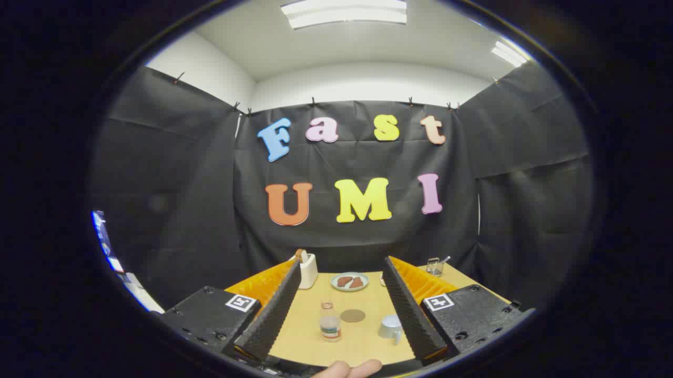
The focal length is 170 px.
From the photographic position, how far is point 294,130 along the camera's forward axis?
1.20 meters

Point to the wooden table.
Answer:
(307, 336)

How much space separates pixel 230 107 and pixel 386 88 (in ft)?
4.67

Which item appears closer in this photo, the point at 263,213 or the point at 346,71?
the point at 263,213

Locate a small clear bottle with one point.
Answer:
(329, 322)

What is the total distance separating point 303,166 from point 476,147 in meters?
1.37

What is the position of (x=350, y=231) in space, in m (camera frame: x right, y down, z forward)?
(0.061, 0.258, 1.070)

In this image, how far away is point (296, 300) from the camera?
24.07 inches

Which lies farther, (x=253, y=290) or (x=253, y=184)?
(x=253, y=184)

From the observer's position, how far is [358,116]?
118.9 centimetres

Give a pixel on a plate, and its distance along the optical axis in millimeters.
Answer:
[349, 282], 779 millimeters

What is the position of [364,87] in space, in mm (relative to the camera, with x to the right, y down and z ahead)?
(210, -1153, 1287)

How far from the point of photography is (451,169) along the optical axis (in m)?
1.11

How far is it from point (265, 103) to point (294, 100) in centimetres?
31.4

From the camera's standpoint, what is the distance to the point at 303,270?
75.1 cm

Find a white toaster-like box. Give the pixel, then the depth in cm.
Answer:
(308, 270), 76.9 cm

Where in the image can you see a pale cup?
(391, 327)

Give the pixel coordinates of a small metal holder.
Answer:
[435,266]

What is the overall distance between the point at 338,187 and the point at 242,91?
5.155 ft

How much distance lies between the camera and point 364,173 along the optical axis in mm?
1132

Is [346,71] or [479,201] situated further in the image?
[346,71]

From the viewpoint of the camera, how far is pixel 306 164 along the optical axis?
1.15 meters

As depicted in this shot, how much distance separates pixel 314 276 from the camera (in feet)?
2.69
